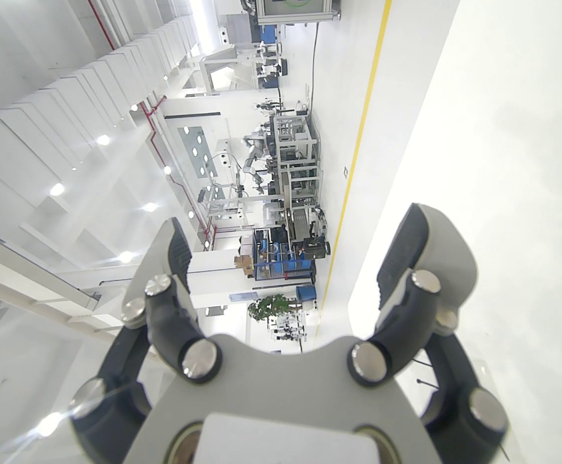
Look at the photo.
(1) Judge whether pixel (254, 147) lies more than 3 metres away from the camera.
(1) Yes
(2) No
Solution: 1
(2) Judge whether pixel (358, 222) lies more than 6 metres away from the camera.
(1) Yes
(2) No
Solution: 2
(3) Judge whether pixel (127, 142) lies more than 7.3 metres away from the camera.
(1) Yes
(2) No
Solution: 1
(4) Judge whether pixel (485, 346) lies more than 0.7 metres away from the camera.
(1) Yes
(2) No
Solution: 2
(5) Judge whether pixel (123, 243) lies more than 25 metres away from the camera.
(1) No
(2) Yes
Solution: 1
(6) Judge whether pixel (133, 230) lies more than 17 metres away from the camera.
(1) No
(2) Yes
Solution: 1
